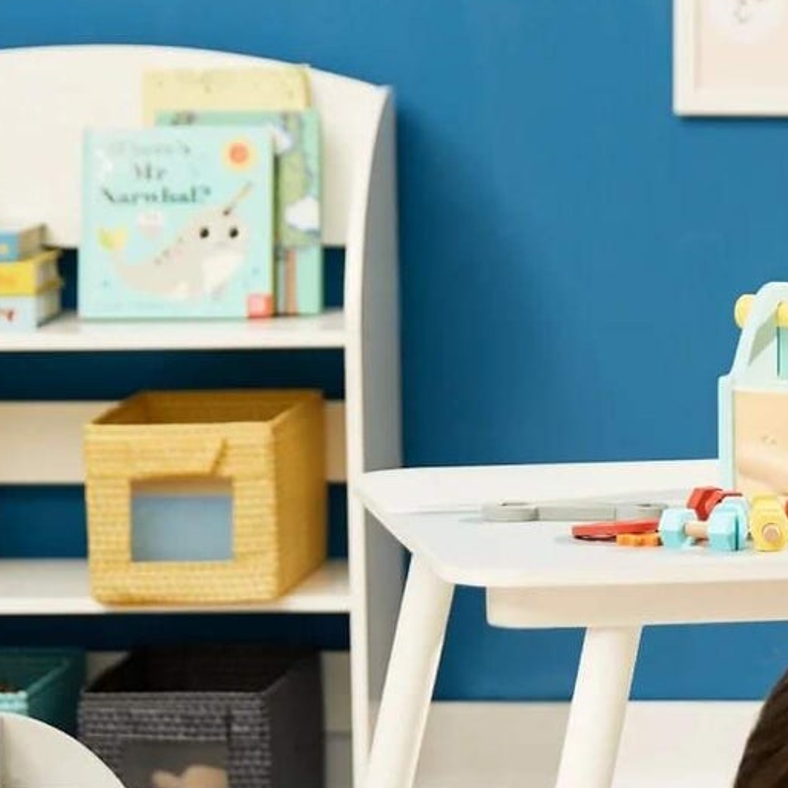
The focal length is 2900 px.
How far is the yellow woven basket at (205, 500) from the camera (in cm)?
308.0
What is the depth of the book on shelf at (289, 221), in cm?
321.1
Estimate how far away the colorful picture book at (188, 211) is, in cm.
316.8
